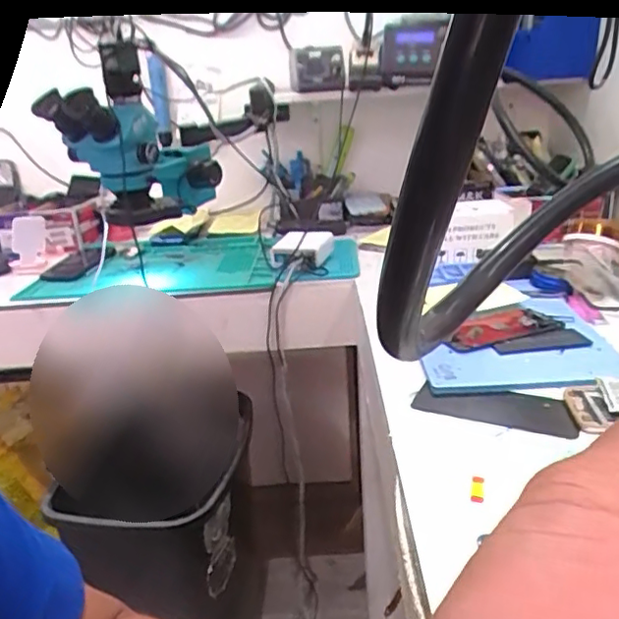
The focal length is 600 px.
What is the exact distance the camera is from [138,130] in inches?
34.58

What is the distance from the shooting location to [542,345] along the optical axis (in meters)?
0.710

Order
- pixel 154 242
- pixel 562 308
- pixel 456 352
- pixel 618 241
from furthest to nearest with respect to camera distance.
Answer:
pixel 154 242, pixel 618 241, pixel 562 308, pixel 456 352

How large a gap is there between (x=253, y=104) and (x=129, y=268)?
39.3 centimetres

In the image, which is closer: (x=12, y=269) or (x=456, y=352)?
(x=456, y=352)

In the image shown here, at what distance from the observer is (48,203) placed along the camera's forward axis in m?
1.355

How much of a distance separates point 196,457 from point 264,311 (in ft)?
1.605

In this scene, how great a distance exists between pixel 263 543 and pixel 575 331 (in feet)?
2.958

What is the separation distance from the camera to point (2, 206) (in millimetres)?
1382

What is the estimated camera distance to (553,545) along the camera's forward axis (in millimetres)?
118

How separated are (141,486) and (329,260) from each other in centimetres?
70.2

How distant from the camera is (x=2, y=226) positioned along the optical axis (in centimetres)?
125.8

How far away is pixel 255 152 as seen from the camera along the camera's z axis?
1.319 meters

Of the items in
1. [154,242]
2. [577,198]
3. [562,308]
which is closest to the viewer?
[577,198]

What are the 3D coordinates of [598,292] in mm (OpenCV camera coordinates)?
(422, -25, 881)

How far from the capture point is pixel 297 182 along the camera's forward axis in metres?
1.316

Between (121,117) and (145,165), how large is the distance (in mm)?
77

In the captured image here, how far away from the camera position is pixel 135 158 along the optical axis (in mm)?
890

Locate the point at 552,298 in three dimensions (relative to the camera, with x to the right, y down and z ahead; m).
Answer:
(0.350, -0.016, 0.869)

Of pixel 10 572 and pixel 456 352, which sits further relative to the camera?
pixel 456 352

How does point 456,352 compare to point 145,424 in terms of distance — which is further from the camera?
point 145,424

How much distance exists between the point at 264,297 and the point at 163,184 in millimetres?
275

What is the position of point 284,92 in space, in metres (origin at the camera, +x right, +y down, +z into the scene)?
(-0.050, -0.431, 1.202)
